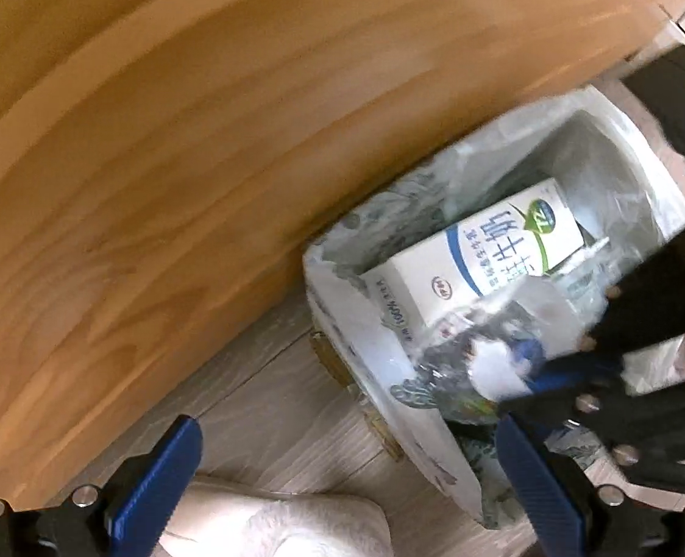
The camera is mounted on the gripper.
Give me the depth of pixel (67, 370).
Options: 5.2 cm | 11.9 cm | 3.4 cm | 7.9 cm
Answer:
11.9 cm
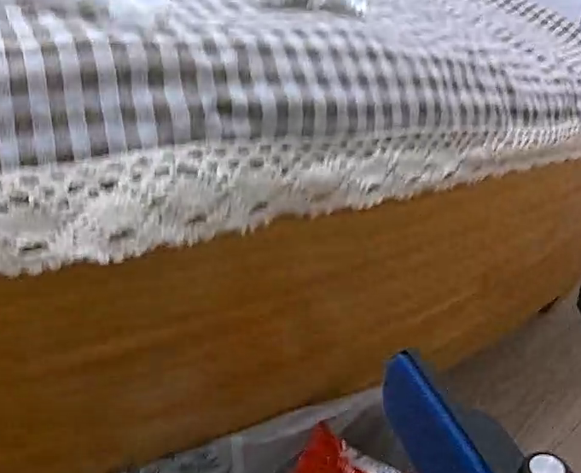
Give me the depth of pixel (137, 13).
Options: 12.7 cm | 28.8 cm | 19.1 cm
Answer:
19.1 cm
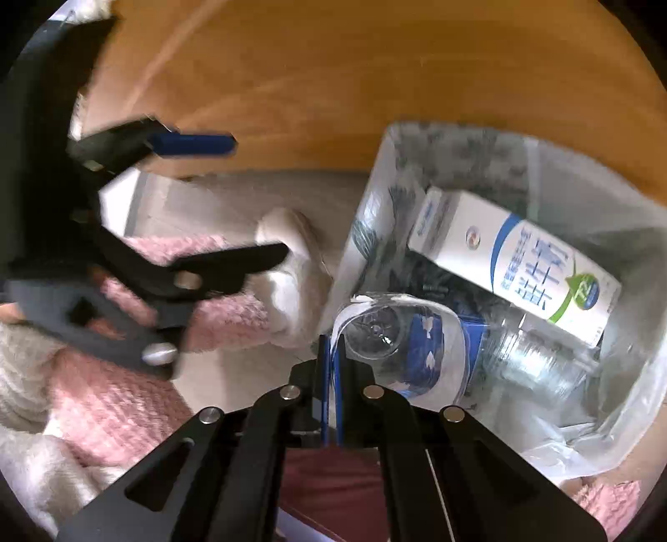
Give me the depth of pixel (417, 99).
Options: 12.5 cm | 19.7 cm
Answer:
12.5 cm
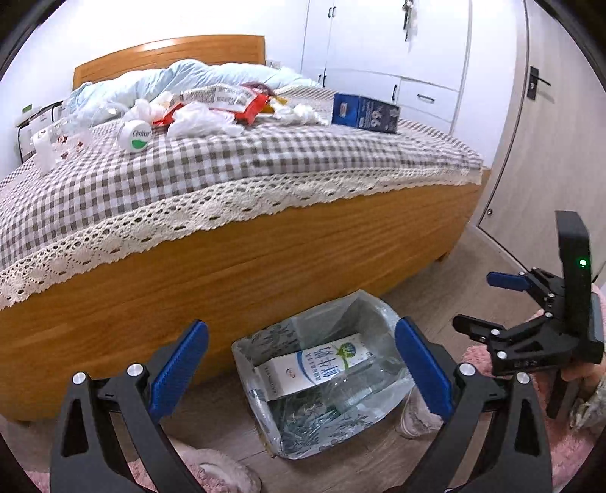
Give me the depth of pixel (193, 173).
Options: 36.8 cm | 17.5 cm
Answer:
17.5 cm
